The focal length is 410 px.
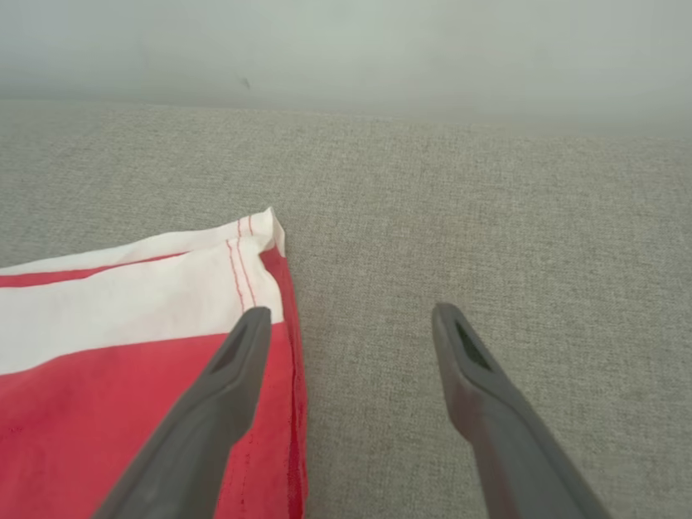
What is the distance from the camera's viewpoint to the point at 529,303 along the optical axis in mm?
156

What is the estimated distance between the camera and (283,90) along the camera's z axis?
1.271 feet

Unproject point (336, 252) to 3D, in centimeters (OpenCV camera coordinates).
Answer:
(-0.4, -0.3, 17.9)

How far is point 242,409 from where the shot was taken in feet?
0.274

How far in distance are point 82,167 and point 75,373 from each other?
0.428ft

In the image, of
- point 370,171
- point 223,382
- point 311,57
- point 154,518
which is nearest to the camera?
point 154,518

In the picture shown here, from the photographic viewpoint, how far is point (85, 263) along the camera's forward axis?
0.616ft

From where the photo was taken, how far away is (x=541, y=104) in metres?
0.340

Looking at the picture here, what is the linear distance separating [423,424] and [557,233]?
4.06 inches

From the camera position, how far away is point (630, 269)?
0.525 ft

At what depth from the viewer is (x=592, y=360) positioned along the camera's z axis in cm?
14.0

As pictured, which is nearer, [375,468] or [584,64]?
[375,468]

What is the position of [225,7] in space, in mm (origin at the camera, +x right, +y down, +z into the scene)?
(-92, -193, 337)

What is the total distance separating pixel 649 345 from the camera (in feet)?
0.462

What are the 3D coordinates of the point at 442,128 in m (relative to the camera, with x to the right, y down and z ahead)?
(0.052, -0.069, 0.222)

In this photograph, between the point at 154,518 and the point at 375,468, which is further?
the point at 375,468

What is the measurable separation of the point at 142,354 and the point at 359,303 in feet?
0.282

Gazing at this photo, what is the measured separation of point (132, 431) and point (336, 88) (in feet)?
1.054

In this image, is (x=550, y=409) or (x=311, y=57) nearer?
(x=550, y=409)

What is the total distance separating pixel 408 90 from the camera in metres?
0.359

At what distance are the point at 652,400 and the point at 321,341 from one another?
12.1 centimetres

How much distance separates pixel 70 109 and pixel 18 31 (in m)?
0.211

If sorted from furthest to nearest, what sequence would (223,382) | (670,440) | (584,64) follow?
(584,64), (670,440), (223,382)
